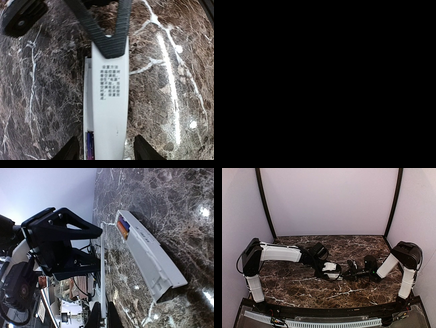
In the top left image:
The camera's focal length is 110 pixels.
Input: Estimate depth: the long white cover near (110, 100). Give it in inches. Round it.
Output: 3 in
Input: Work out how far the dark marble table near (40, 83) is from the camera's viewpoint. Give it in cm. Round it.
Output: 18 cm
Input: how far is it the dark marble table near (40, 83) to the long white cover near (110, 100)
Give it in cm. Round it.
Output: 14 cm
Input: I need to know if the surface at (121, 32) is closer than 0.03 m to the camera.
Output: No
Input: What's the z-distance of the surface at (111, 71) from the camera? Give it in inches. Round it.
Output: 3 in
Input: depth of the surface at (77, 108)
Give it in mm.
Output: 158 mm
